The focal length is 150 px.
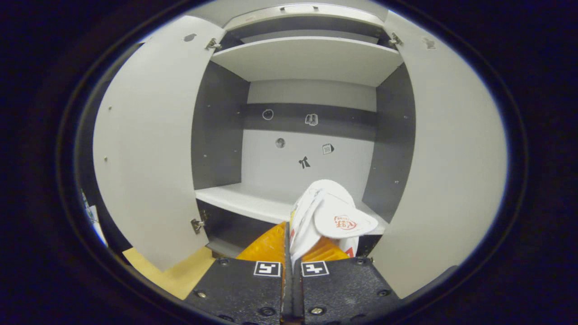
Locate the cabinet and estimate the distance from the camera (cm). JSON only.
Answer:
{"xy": [312, 59], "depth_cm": 28.9}

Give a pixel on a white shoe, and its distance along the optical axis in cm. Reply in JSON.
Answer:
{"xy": [327, 216], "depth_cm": 12.0}

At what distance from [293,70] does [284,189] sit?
1.596 feet

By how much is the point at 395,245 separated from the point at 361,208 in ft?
0.754

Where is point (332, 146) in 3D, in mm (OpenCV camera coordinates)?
(141, -76, 473)

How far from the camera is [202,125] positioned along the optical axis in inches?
12.65

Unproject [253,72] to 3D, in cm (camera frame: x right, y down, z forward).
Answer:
(-13.1, -37.2, 39.3)

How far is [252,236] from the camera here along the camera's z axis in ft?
1.457

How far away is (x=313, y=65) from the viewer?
328mm

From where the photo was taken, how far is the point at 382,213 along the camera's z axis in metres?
0.282

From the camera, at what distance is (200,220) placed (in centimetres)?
33.4

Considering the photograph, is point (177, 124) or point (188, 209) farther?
point (188, 209)

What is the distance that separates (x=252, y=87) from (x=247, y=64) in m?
0.169

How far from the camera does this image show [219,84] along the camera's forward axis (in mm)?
335

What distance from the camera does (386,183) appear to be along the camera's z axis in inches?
11.87

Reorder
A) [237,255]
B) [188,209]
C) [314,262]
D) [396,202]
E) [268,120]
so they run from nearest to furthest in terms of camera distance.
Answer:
[314,262] → [396,202] → [188,209] → [237,255] → [268,120]

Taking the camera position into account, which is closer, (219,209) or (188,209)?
(188,209)

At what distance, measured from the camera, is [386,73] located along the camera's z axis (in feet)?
0.842

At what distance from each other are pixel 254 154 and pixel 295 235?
476 mm
